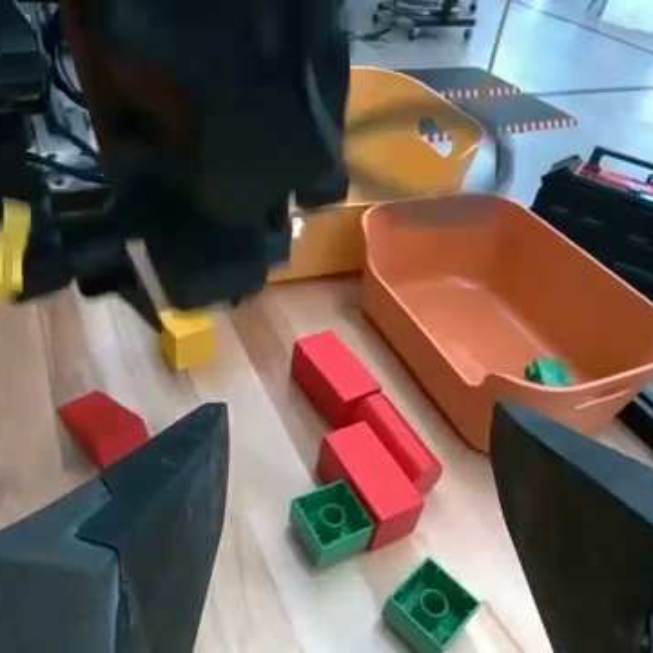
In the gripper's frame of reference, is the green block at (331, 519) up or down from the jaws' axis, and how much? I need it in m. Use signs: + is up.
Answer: -0.149
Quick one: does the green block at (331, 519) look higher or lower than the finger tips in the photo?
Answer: lower
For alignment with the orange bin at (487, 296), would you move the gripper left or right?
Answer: right
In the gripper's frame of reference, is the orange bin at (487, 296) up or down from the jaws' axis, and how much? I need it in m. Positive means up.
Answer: -0.093
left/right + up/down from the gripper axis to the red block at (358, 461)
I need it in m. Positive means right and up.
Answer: [0.019, -0.125]
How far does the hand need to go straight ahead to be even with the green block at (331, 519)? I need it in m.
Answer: 0.161
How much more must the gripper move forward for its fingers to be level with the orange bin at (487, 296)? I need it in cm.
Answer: 38.0
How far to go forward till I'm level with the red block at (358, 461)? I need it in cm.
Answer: 18.0
